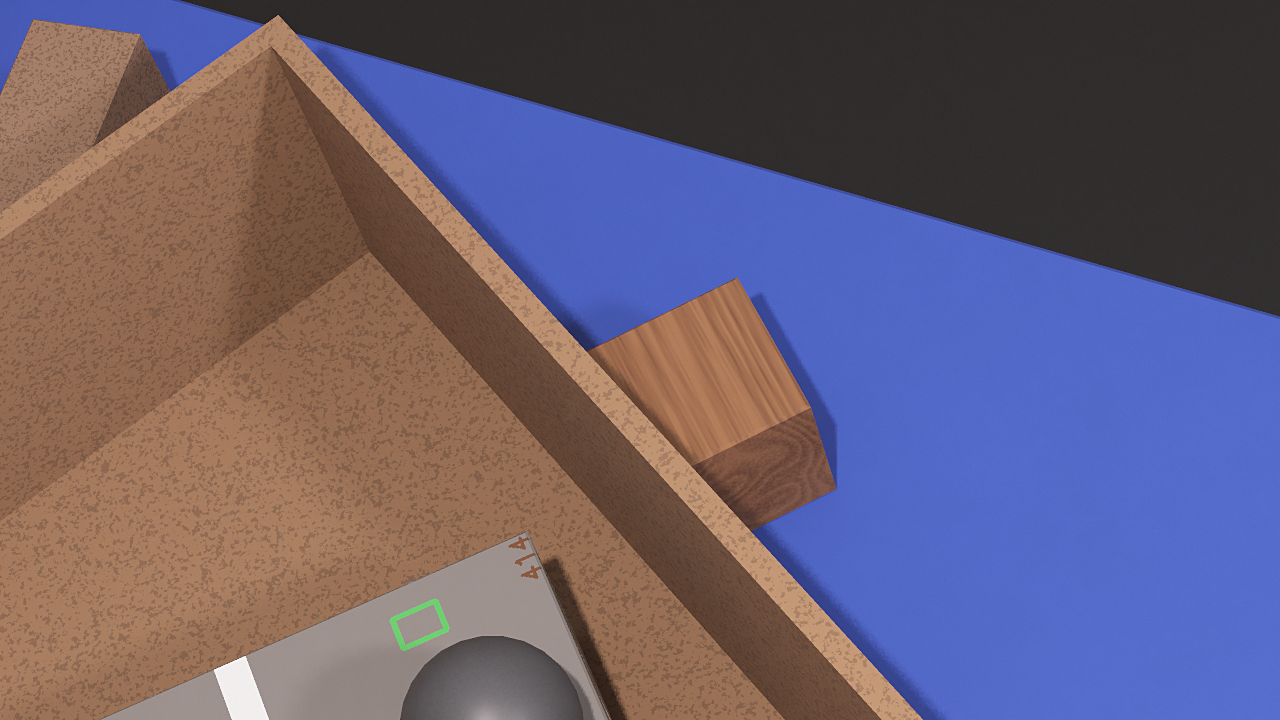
The distance from the camera to the block at (x=724, y=402) is 111.4 centimeters.
Measured from the camera, the closer of the spot at pixel (x=718, y=575) and the spot at pixel (x=19, y=19) is the spot at pixel (x=718, y=575).
The range from the camera to the spot at pixel (x=213, y=582) is 117.5 centimeters.
Measured from the camera, the spot at pixel (x=184, y=402) is 121.2 centimeters away.
The z-distance from the camera to the spot at pixel (x=322, y=27) is 211.4 centimeters.
From the viewpoint of this photo, the spot at pixel (x=729, y=367) is 112.0 centimeters away.
Seen from the camera, the spot at pixel (x=991, y=477) lies at a depth of 114.4 centimeters.
